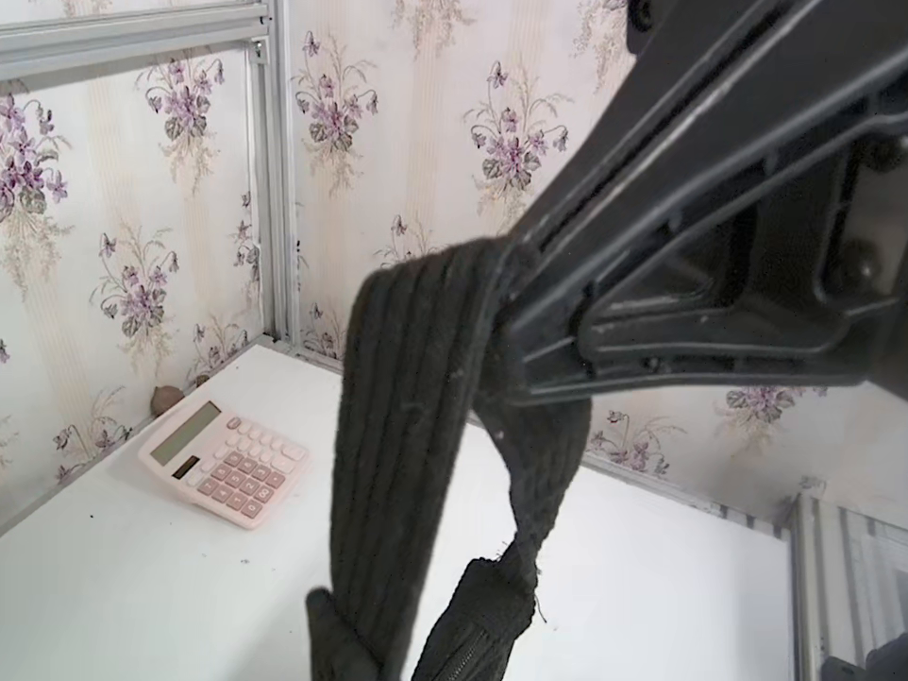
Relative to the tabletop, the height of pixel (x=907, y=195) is 46.7 cm.
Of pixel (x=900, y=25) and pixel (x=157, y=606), pixel (x=157, y=606) is lower.
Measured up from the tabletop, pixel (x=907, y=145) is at 47.2 cm.
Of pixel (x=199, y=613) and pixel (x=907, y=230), pixel (x=199, y=613) is lower.
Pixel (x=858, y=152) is 47.0 cm above the tabletop.
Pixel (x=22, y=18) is 38.7 cm above the tabletop.
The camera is 49.0 cm above the tabletop.
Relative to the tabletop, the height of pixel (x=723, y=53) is 47.8 cm.
